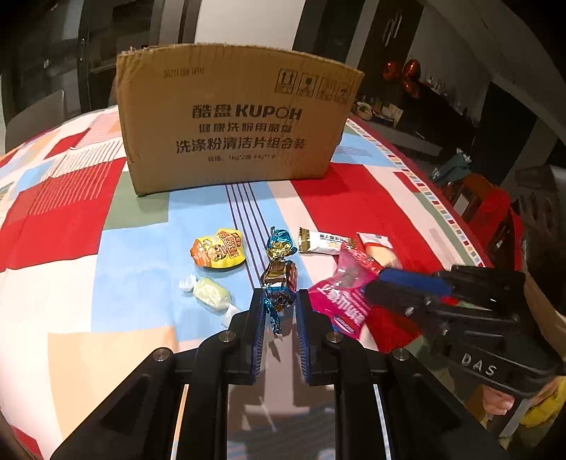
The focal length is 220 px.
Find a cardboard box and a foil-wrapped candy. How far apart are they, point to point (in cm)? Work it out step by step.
Cardboard box: pixel (207, 114), depth ≈ 15.6 cm
Foil-wrapped candy: pixel (279, 275), depth ≈ 12.0 cm
Difference across the image ≈ 14.2 cm
Depth difference = 15.6 - 12.0 = 3.6 cm
Straight-line distance = sqrt(difference across the image^2 + depth difference^2) = sqrt(14.2^2 + 3.6^2) = 14.6 cm
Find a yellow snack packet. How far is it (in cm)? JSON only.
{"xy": [221, 249], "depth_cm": 15.8}
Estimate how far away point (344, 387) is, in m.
0.05
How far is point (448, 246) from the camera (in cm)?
25.5
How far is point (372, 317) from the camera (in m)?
0.16
